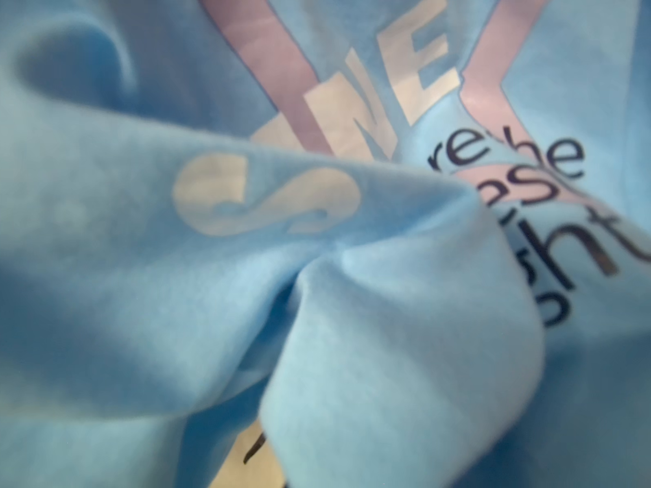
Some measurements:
The camera sees the point at (348, 370) at a depth of five centimetres.
When the point at (322, 405) and the point at (573, 169) are compared by distance to the camera, the closer is the point at (322, 405).
The point at (374, 410) has a depth from the camera of five centimetres.
Given the point at (469, 98) and the point at (371, 430), the farther one from the lens is the point at (469, 98).
The point at (574, 119) sits eight centimetres from the camera.
